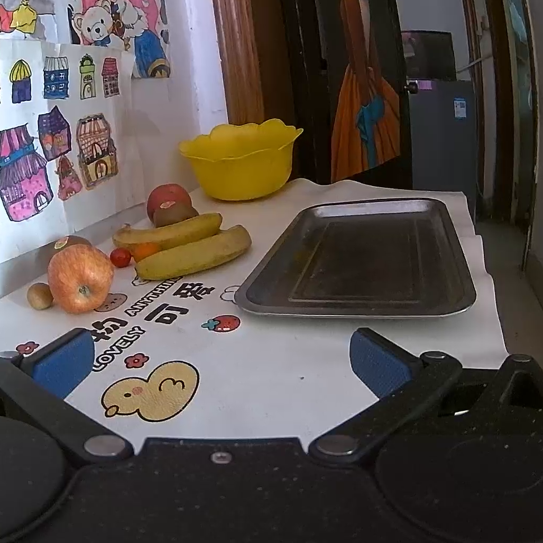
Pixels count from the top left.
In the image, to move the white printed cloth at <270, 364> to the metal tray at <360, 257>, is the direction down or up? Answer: up
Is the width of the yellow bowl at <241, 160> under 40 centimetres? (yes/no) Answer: yes
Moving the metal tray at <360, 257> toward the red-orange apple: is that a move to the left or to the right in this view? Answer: left
